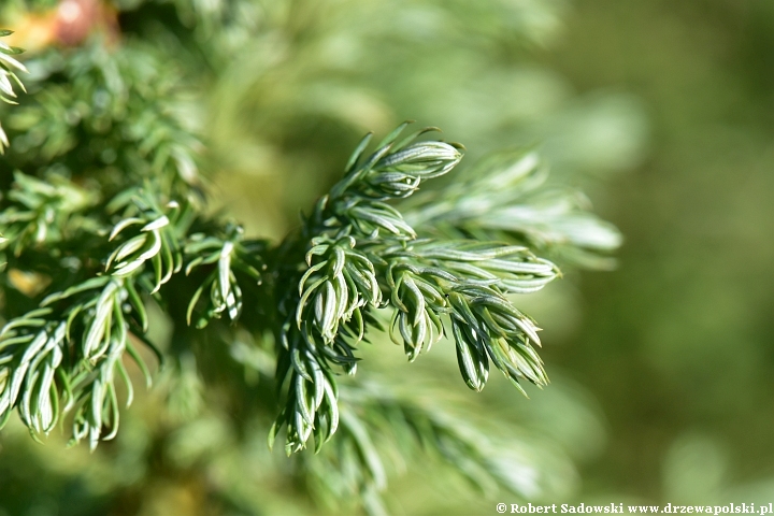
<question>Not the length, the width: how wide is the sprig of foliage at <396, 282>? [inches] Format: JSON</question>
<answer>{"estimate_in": 1.2}</answer>
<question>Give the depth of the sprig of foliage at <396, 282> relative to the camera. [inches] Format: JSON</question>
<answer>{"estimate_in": 4.7}</answer>
